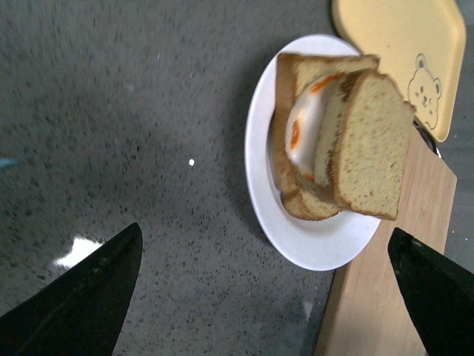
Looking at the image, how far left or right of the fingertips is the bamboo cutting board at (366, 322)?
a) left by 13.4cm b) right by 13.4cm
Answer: b) right by 13.4cm
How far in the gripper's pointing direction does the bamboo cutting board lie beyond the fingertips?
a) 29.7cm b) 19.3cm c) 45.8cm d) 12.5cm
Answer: d) 12.5cm
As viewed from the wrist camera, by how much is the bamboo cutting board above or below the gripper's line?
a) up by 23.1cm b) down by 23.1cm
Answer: b) down by 23.1cm
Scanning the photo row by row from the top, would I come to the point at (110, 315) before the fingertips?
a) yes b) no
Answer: b) no
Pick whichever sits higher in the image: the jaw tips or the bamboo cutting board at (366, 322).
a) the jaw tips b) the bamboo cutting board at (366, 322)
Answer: a) the jaw tips
